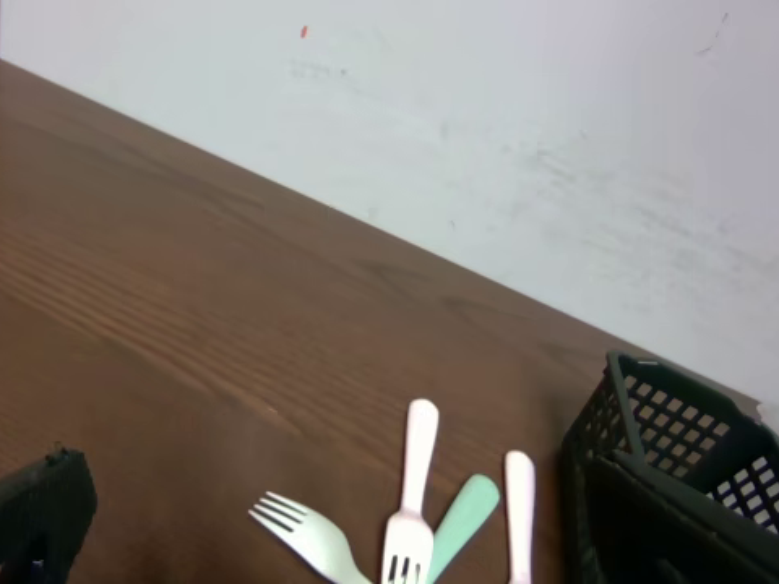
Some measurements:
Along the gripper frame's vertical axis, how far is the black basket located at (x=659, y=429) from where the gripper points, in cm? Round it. 18 down
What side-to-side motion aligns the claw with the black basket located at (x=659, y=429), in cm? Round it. 24 to the right
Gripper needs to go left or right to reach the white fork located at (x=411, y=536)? right
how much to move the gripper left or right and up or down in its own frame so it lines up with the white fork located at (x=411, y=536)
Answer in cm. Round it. 4 to the right; 19 down
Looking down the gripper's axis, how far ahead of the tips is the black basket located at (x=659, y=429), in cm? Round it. 23
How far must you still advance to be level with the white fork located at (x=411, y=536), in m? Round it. 0.14
